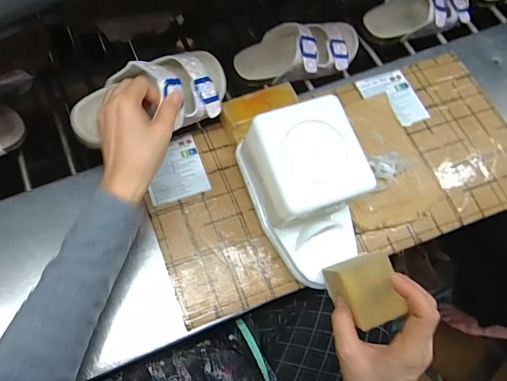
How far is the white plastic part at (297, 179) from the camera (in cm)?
39.7
